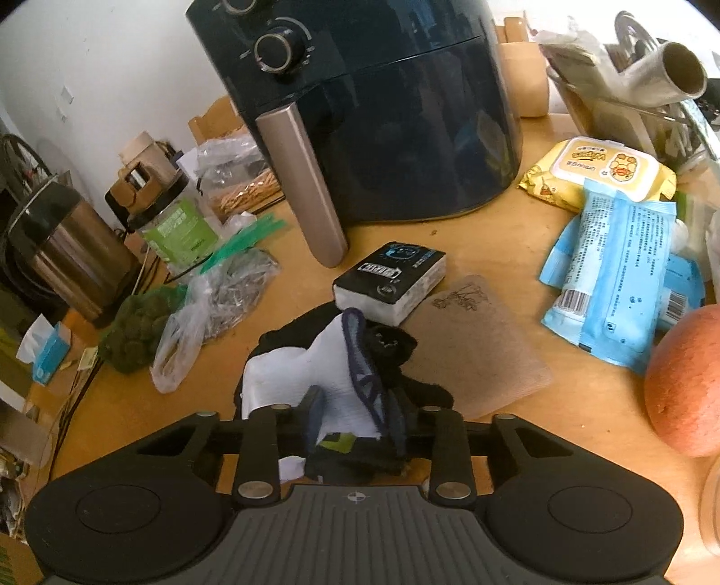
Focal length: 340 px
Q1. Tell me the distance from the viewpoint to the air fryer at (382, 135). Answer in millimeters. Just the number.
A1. 214

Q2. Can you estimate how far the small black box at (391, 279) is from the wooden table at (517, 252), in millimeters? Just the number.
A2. 104

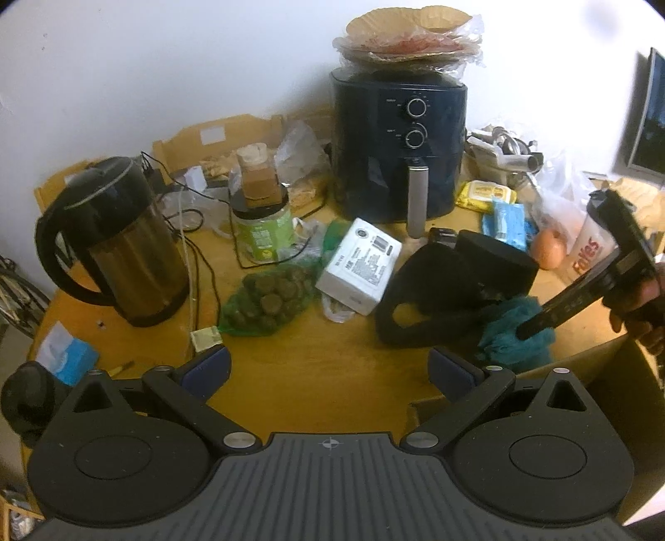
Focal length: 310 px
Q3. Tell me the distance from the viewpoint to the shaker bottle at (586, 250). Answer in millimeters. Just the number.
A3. 378

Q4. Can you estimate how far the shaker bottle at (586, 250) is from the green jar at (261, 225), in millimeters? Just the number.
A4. 535

